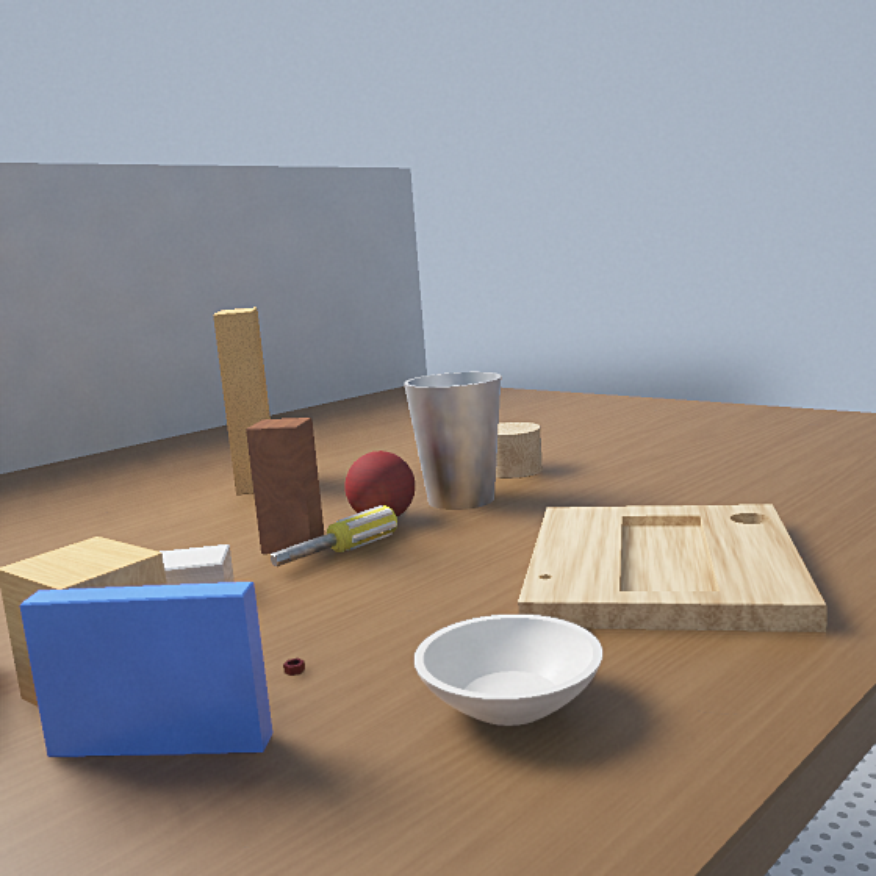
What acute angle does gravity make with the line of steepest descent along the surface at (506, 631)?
31 degrees

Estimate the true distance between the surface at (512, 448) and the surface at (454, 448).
0.111 metres

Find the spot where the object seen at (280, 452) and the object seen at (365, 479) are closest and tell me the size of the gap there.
0.029 metres

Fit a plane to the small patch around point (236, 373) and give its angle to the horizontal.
90 degrees

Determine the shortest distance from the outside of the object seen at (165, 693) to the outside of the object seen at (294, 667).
0.056 metres

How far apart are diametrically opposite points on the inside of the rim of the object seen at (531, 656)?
0.078 metres

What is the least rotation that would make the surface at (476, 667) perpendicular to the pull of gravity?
41 degrees

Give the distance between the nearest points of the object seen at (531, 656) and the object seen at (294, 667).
0.075 metres

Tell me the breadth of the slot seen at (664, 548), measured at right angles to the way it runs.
0.054 metres

